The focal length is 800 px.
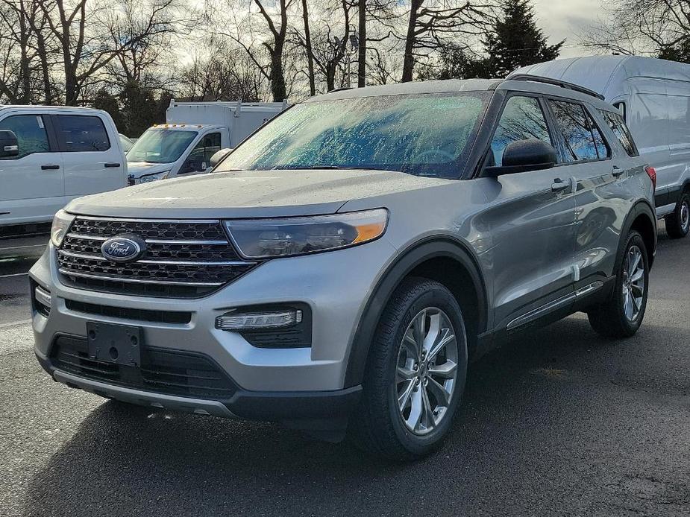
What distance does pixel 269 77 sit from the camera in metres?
39.4

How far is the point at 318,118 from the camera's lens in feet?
15.9

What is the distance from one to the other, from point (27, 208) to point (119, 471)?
8230mm

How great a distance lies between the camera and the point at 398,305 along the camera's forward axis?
338 cm

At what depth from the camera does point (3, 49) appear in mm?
31906

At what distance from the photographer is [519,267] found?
429 centimetres

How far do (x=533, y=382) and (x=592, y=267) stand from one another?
2.92 feet

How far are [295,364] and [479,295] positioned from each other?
123cm

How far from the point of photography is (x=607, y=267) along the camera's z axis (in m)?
5.45

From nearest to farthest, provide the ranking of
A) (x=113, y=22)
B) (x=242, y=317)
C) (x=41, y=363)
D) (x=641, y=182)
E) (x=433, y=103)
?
(x=242, y=317), (x=41, y=363), (x=433, y=103), (x=641, y=182), (x=113, y=22)

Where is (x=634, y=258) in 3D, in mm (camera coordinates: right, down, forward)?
(2165, 3, 6012)

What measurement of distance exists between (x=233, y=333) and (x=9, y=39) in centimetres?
3279

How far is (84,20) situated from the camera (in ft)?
112

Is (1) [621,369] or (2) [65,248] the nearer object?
(2) [65,248]

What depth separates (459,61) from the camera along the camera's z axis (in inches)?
1196

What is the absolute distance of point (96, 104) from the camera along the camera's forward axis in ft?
121

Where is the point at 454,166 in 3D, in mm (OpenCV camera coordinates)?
(551, -462, 4035)

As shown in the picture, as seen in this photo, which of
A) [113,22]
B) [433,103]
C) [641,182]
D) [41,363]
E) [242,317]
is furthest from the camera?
[113,22]

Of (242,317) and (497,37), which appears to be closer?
(242,317)

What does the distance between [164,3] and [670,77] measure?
30308 mm

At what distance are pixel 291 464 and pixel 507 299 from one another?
1.43 metres

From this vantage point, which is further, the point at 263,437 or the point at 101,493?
the point at 263,437

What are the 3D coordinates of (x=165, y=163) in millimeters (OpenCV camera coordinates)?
(-3488, -1845, 15594)
